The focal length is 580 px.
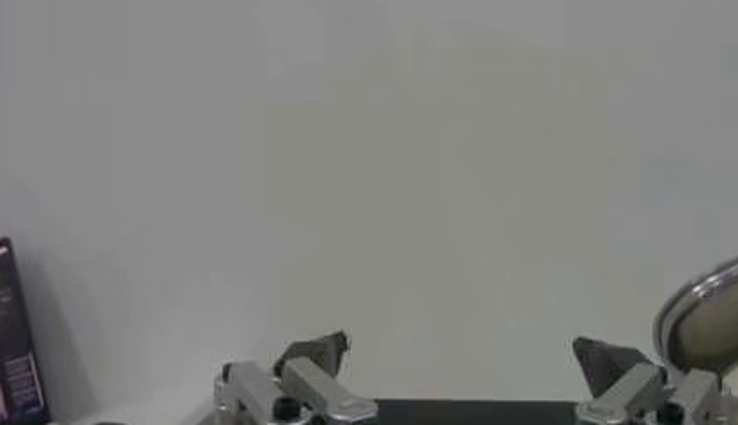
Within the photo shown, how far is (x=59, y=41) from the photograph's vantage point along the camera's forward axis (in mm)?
791

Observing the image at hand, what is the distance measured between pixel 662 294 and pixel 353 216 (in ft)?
1.22

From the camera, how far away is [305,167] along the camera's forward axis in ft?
2.37

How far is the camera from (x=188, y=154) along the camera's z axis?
2.496 feet

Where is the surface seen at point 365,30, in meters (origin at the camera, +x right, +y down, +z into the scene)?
(-0.003, -0.213, 0.686)

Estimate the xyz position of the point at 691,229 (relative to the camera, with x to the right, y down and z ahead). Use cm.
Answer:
(35.9, 1.9, 61.0)

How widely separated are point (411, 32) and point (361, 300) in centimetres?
32.5

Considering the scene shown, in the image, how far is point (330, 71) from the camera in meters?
0.70

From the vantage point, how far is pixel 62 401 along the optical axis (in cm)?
82.9

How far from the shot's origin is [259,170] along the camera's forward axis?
2.425 feet

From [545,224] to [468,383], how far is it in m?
0.22

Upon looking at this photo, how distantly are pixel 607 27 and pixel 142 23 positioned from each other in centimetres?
56.4

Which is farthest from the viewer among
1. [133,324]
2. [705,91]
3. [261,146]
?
[133,324]

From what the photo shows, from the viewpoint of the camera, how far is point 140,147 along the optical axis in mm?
776

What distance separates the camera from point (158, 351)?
79.7 cm

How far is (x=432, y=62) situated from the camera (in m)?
0.67

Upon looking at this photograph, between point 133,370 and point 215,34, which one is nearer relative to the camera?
point 215,34

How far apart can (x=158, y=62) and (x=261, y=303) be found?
0.33 m

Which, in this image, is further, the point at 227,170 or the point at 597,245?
the point at 227,170

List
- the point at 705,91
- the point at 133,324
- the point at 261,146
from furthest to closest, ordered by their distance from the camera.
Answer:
the point at 133,324, the point at 261,146, the point at 705,91

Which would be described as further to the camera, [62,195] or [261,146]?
[62,195]

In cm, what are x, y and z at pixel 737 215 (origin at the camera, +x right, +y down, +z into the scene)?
(40.4, 0.3, 59.4)
